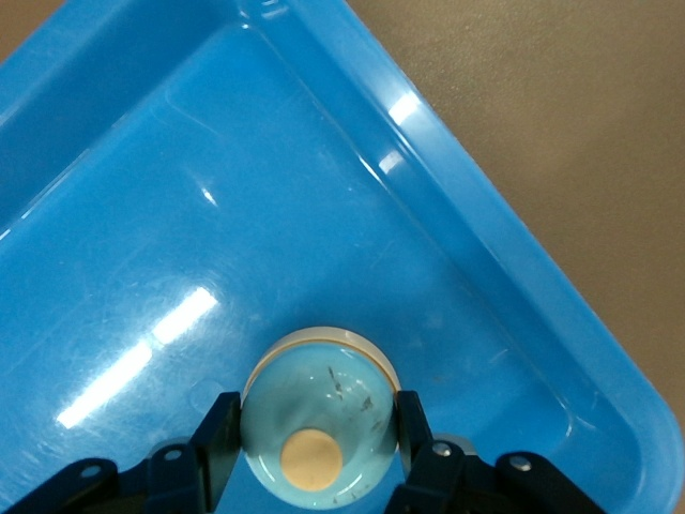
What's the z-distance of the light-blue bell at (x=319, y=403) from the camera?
13.8 centimetres.
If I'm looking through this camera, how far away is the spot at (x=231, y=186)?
16.7 centimetres.
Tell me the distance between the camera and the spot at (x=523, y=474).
9.9 centimetres.
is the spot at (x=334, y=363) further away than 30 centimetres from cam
No.
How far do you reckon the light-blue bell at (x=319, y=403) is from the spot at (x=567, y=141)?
13.8 centimetres.
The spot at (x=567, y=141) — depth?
16.4 centimetres.
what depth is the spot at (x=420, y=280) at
16.9 centimetres.
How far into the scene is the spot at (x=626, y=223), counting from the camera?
16.5 centimetres.
